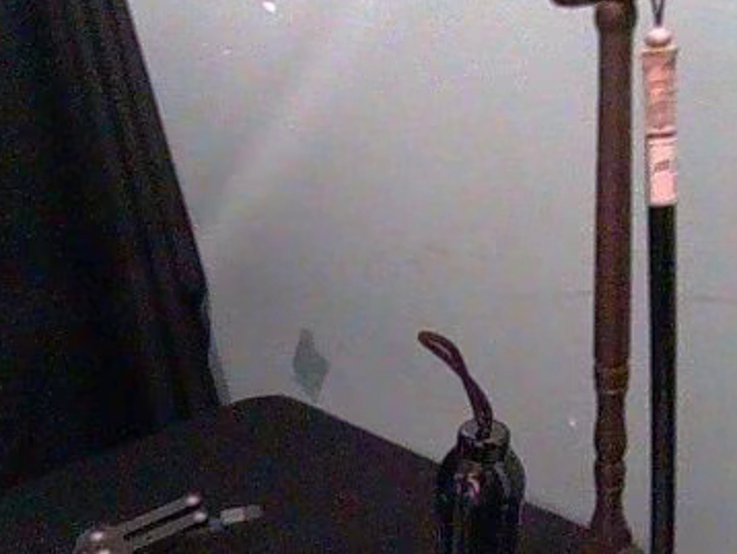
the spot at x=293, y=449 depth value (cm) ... 71.9
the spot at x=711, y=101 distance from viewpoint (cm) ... 39.4
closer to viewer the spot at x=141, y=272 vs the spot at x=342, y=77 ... spot at x=342, y=77
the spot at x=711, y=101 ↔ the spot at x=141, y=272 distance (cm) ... 64.5
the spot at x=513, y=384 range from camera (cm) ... 56.4
